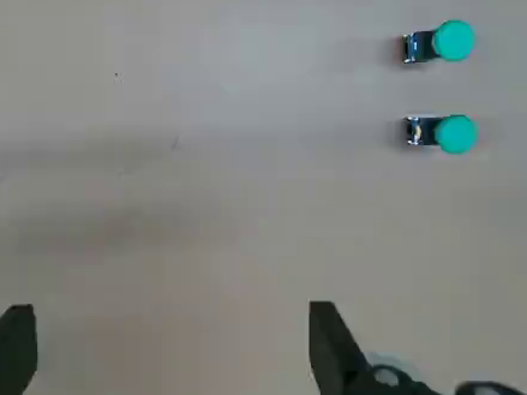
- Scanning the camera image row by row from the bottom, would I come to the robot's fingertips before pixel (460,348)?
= no
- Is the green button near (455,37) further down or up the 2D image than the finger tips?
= up
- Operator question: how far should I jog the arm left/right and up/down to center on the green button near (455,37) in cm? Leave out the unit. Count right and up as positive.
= +24.1, +11.9
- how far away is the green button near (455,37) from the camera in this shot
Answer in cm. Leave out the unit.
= 42.6
